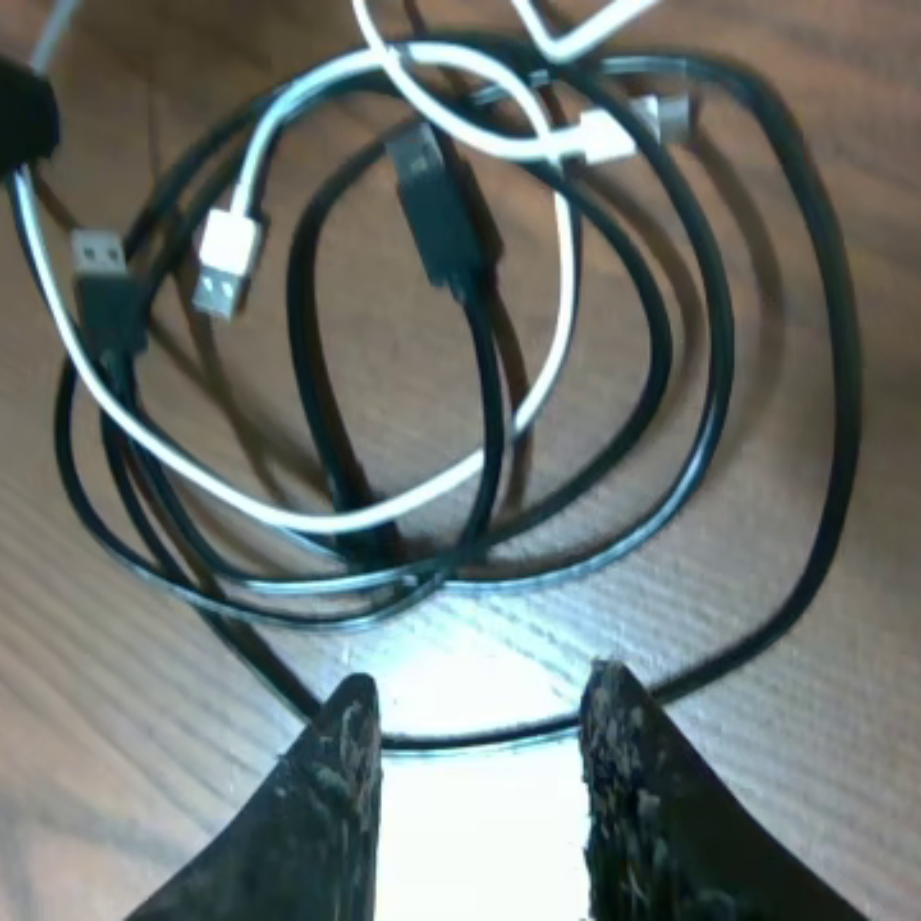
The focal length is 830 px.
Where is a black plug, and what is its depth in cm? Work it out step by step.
Pixel: (443, 205)
Edge pixels: (414, 126), (475, 289)
Size in the image = √((475 - 414)² + (289 - 126)²) = 174 px
Actual size ≈ 4.3 cm
Distance from the camera = focal length × actual size / size in the image = 830 × 4.3 / 174 = 20.5 cm
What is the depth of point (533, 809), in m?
0.192
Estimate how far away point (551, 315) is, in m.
0.191
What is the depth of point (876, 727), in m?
0.166
